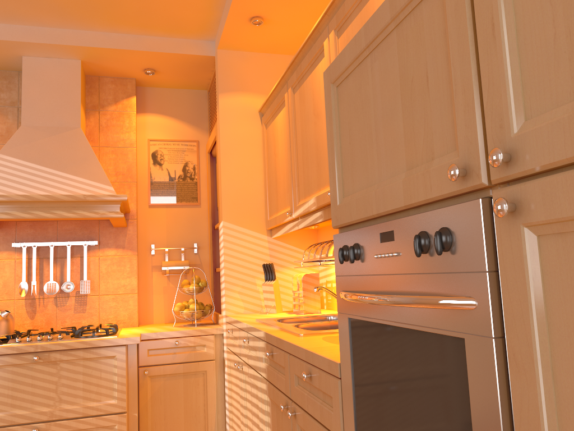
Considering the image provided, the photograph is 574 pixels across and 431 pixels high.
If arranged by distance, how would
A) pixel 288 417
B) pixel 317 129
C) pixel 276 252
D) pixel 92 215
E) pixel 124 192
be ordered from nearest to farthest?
pixel 288 417, pixel 317 129, pixel 92 215, pixel 276 252, pixel 124 192

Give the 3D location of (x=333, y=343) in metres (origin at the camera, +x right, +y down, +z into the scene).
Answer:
(0.14, 0.40, 1.54)

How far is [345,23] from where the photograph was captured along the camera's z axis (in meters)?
1.85

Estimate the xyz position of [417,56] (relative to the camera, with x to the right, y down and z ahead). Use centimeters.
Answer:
(23, -28, 87)

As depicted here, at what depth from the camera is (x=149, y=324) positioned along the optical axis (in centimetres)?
347

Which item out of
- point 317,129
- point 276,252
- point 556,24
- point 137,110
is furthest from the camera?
point 137,110

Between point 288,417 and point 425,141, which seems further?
point 288,417

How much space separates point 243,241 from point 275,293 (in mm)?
385

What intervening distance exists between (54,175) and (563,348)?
2.88 meters

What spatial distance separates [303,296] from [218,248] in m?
1.15

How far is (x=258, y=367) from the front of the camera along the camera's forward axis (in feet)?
6.85

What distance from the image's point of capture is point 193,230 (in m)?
3.64

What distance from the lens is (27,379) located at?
2573mm

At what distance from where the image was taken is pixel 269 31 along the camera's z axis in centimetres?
292

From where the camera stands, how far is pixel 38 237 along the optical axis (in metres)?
3.21

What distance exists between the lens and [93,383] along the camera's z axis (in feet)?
8.71

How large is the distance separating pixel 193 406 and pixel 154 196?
148cm

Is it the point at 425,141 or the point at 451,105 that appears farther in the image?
the point at 425,141

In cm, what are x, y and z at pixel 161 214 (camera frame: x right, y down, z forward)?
(-90, -1, 359)

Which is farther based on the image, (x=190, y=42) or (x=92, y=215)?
(x=190, y=42)

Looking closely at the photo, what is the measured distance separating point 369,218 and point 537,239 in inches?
18.2

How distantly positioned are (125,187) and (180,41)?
1039mm

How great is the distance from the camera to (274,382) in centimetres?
182
